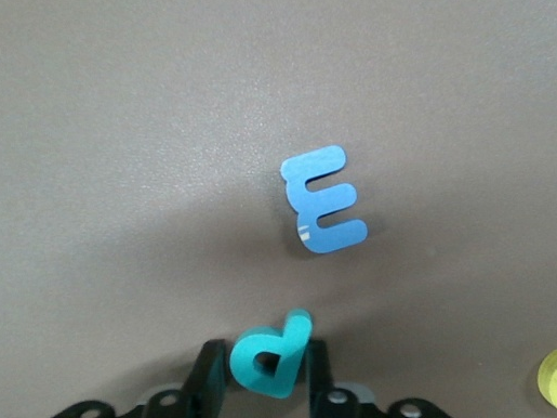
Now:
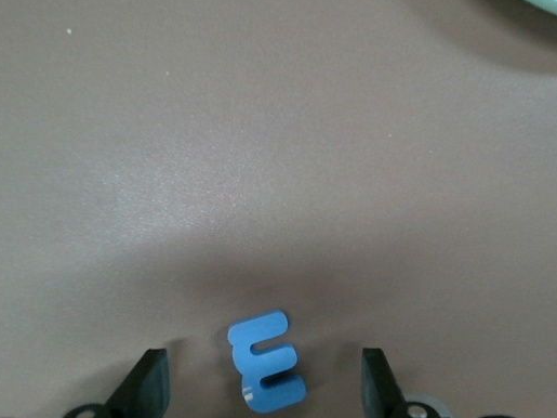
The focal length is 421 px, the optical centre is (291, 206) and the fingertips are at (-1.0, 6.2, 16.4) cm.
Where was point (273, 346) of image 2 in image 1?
[330, 183]
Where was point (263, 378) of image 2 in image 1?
[319, 217]
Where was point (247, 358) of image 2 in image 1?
[302, 195]
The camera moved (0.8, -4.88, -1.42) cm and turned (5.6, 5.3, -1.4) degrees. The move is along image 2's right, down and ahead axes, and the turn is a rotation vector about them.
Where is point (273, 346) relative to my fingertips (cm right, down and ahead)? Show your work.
Same point in image 1: (330, 183)
Lens distortion: small
Without the rotation = (330, 183) rotated by (-5.6, -5.3, 1.4) degrees = (291, 225)
Disparity in y = 225 - 346 = -121 px
Pixels from centre = 225 - 206 = 19 px
Depth = (focal length × move down - pixels from centre × move ahead) / disparity = (421 × (-4.88) - 19 × (-1.42)) / (-121) = (-2054.48 - (-26.98)) / (-121) = -2027.5 / (-121) = 16.8 cm
Right of the camera = (x - centre x) × depth / focal length = (273 - 291) × 16.8 / 421 = -0.7 cm
Down from the camera = (y - centre y) × depth / focal length = (346 - 206) × 16.8 / 421 = 5.6 cm
Offset = (right, down, depth) - fingertips = (-0.7, 5.6, 16.8) - (-1.0, 6.2, 16.4) = (0.3, -0.6, 0.4) cm
Between the fingers? yes
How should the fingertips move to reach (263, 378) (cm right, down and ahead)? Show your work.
Same point in image 1: (319, 217)
Lens distortion: small
Without the rotation = (319, 217) rotated by (-5.6, -5.3, 1.4) degrees = (279, 259)
Disparity in y = 259 - 378 = -119 px
Pixels from centre = 259 - 206 = 53 px
Depth = (focal length × move down - pixels from centre × move ahead) / disparity = (421 × (-4.88) - 53 × (-1.42)) / (-119) = (-2054.48 - (-75.26)) / (-119) = -1979.22 / (-119) = 16.6 cm
Right of the camera = (x - centre x) × depth / focal length = (263 - 291) × 16.6 / 421 = -1.1 cm
Down from the camera = (y - centre y) × depth / focal length = (378 - 206) × 16.6 / 421 = 6.8 cm
Offset = (right, down, depth) - fingertips = (-1.1, 6.8, 16.6) - (-1.0, 6.2, 16.4) = (-0.1, 0.6, 0.2) cm
Between the fingers? yes
